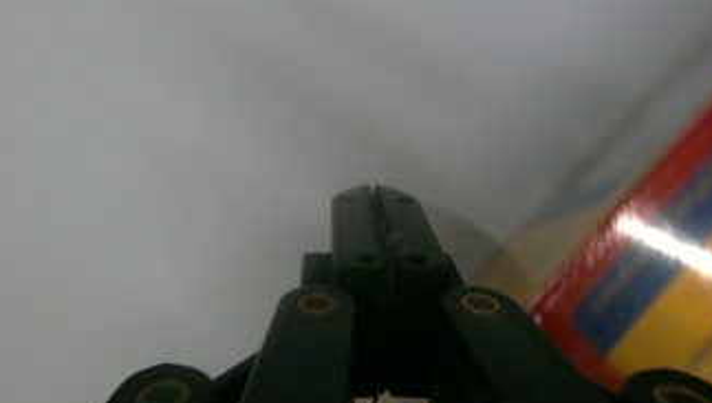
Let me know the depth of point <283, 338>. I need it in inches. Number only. 2.6
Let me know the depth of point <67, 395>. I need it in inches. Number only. 4.9
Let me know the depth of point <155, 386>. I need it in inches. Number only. 2.3
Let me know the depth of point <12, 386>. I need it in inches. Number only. 4.9
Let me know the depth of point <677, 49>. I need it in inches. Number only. 5.8
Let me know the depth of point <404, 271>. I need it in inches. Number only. 3.1
